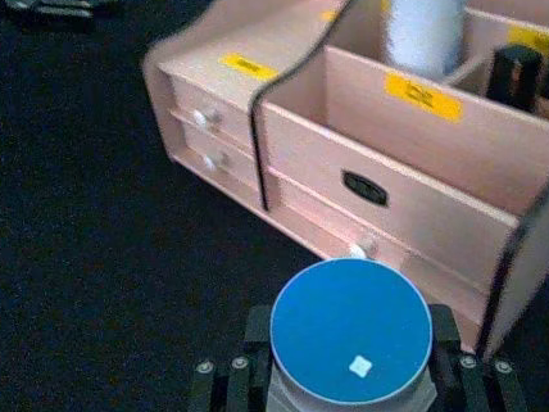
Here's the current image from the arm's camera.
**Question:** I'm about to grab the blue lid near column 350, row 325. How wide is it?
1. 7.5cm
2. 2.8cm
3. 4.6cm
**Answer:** 3

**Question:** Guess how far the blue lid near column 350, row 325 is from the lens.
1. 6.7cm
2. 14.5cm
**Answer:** 2

